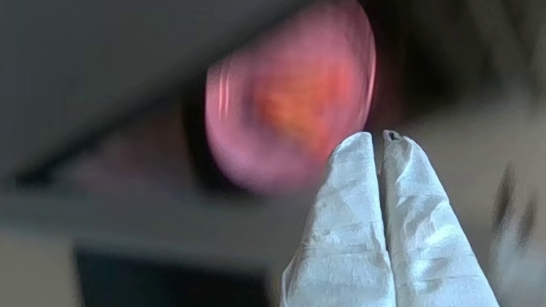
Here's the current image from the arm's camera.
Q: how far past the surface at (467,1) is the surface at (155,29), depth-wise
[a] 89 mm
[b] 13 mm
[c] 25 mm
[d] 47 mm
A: [d] 47 mm
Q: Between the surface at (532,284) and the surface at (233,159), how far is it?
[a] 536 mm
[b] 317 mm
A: [b] 317 mm
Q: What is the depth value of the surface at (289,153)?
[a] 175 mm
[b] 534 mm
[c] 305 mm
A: [b] 534 mm
